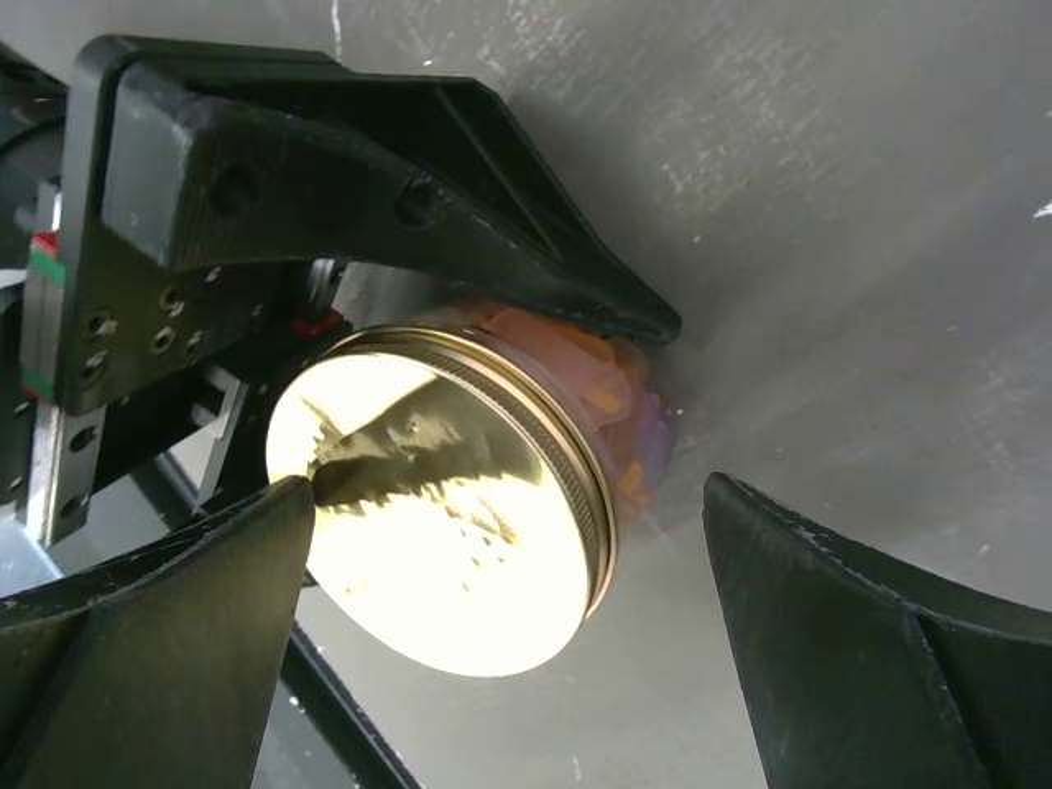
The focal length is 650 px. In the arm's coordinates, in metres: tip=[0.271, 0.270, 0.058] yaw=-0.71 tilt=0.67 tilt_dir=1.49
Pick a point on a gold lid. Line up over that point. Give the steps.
Gold lid: pixel (466, 543)
Going straight down, the gripper lands at: (579, 420)
Error right in the picture: about 0.000 m
Error up in the picture: about -0.004 m
Picture right, in the arm's axes = (cos(yaw), sin(yaw)) = (cos(-0.71), sin(-0.71)) = (0.758, -0.652)
Picture up, in the arm's axes = (-sin(yaw), cos(yaw)) = (0.652, 0.758)
Move = error right * picture right + error up * picture up = 0.000 * (0.758, -0.652) + (-0.004) * (0.652, 0.758) = (-0.003, -0.003) m
Goal = tip + move = (0.271, 0.270) + (-0.003, -0.003) = (0.268, 0.267) m
Distance to move = sqrt((-0.003)^2 + (-0.003)^2) = 0.004 m
Lined up already (within 0.02 m)? 0.004 < 0.02, so yes
